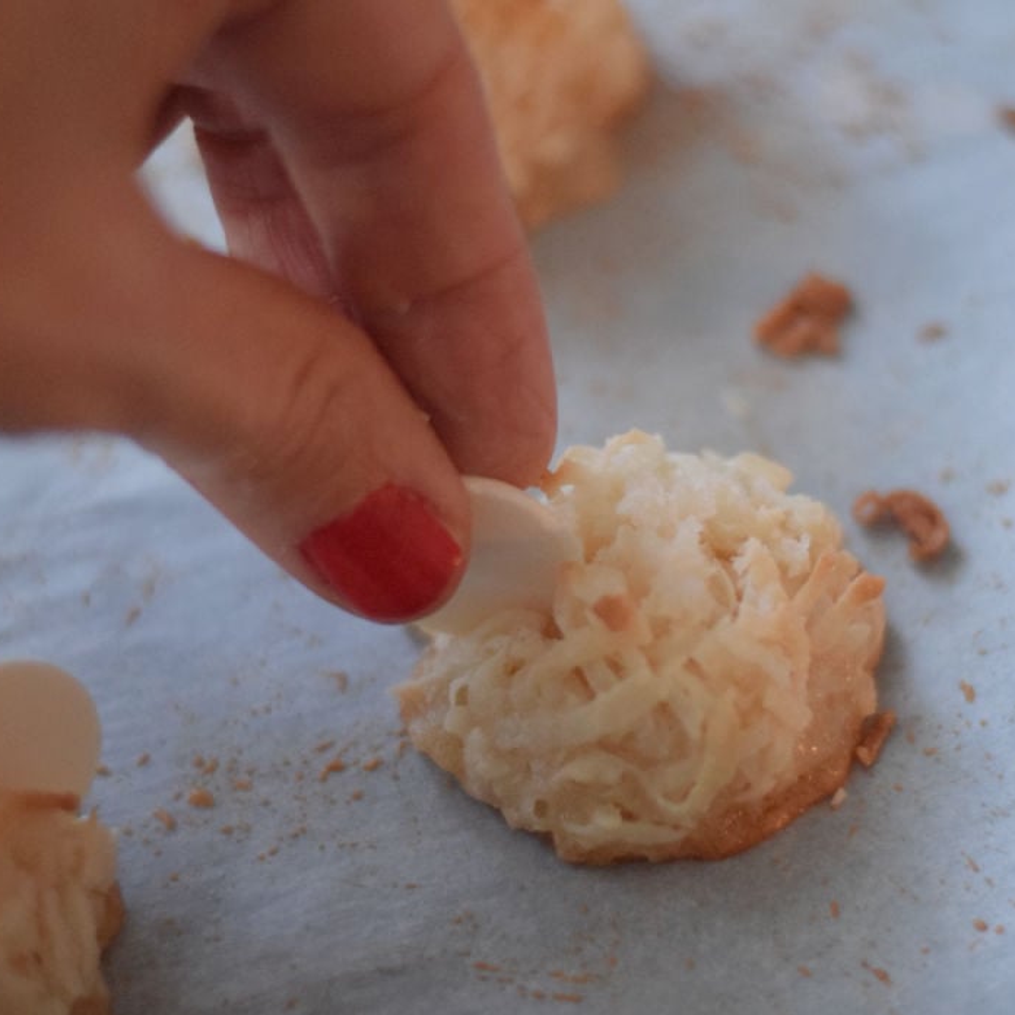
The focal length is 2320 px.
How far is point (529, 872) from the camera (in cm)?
22.7
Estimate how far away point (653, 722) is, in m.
0.223
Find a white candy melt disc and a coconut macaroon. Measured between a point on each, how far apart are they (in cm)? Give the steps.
White candy melt disc: at (3, 730), depth ≈ 21.5 cm
Coconut macaroon: at (665, 665), depth ≈ 22.2 cm
Offset across the image ≈ 6.2 cm
Depth offset = 22.2 - 21.5 = 0.7 cm
Total distance = sqrt(offset across the image^2 + depth offset^2) = sqrt(6.2^2 + 0.7^2) = 6.2 cm
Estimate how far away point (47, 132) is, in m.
0.171
